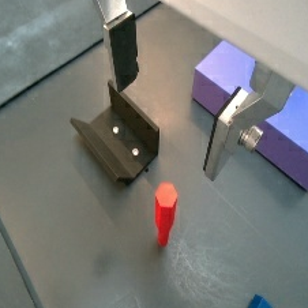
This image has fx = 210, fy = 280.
(1) Tell me the distance from the camera to the fixture near (117, 141). Tell me briefly.
Solution: Approximately 0.364m.
(2) Okay, pixel (303, 236) versus pixel (9, 291): which one's closer to the camera? Tell me briefly.
Solution: Pixel (9, 291) is closest.
(3) distance camera pixel (233, 244)
Tell me briefly.
Solution: Maybe 0.292m.
